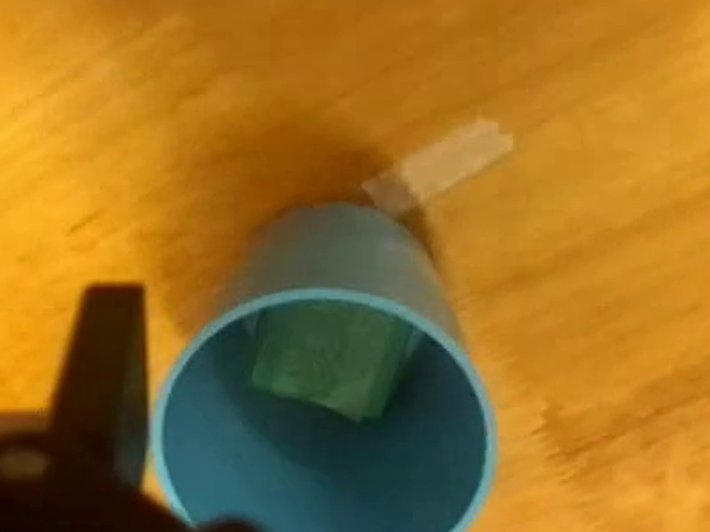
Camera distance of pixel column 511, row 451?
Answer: 38.1 centimeters
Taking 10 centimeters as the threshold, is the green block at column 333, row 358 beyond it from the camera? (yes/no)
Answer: yes
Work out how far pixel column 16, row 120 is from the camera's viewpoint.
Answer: 34.9 centimeters
